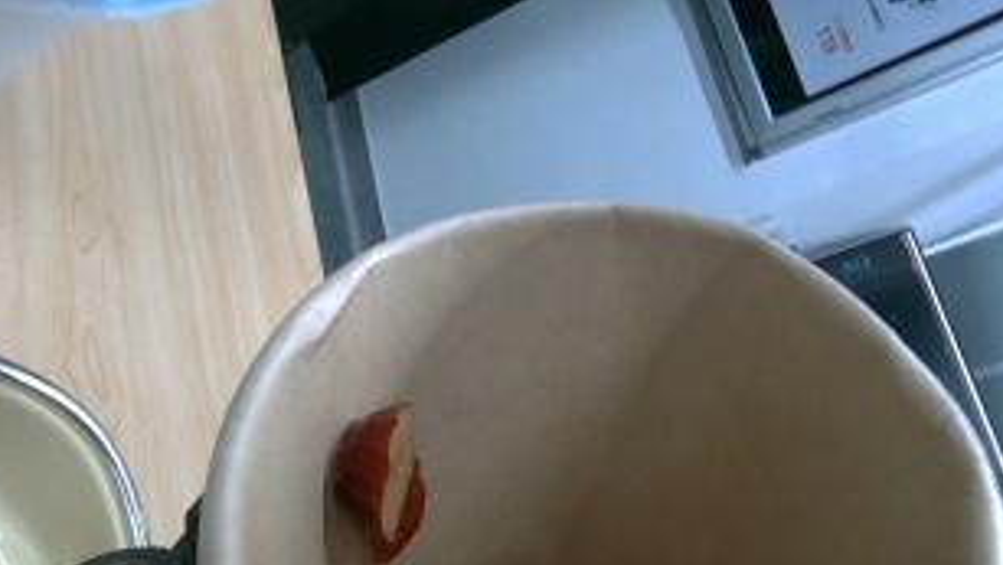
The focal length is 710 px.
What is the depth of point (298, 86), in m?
1.705
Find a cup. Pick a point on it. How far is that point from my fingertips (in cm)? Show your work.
Where the fingertips would meet: pixel (560, 429), depth ≈ 11.2 cm
Cup: pixel (730, 426), depth ≈ 10.5 cm
Forward = object depth − fingertip depth = 10.5 − 11.2 = -0.7 cm
Right of the fingertips ≈ 2.4 cm
Down from the fingertips ≈ -0.1 cm
Distance = √(forward² + right² + down²) = √((-0.7)² + 2.4² + (-0.1)²) = 2.5 cm
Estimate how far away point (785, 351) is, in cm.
9.2
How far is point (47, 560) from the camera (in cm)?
16.9
